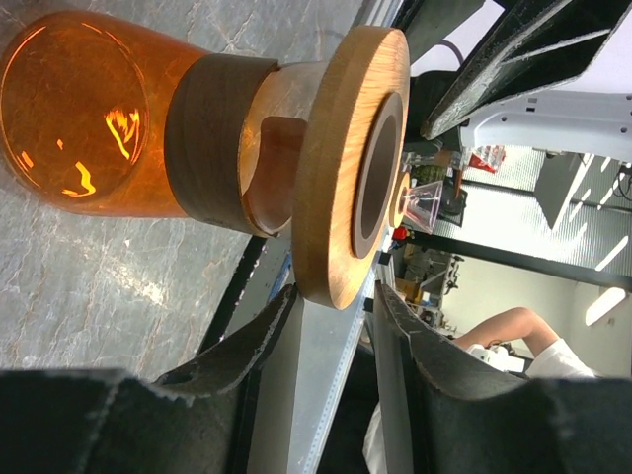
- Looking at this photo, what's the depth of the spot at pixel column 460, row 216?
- 427.1 cm
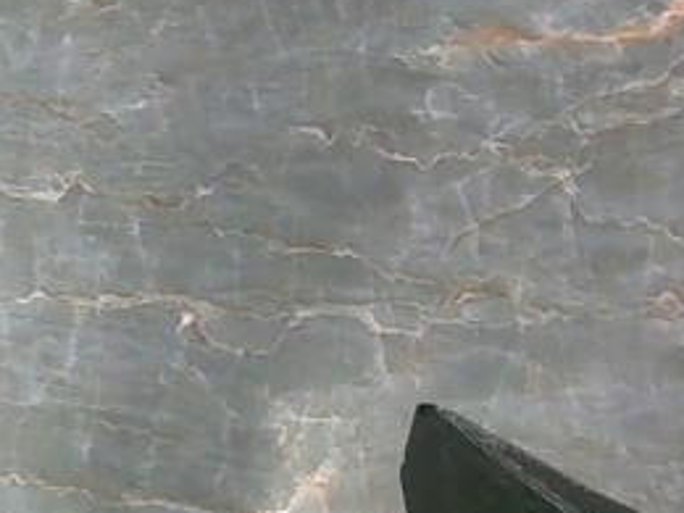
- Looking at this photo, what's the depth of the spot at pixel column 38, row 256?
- 39.6 cm
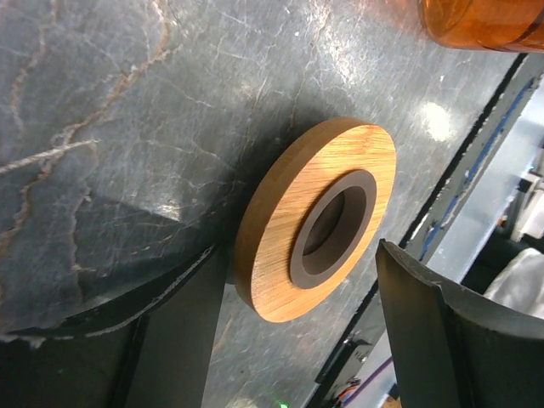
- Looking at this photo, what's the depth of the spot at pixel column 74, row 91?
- 9.0 cm
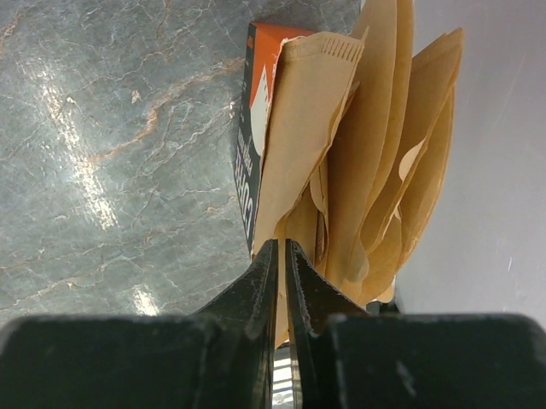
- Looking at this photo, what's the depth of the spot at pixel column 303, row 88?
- 15.1 cm
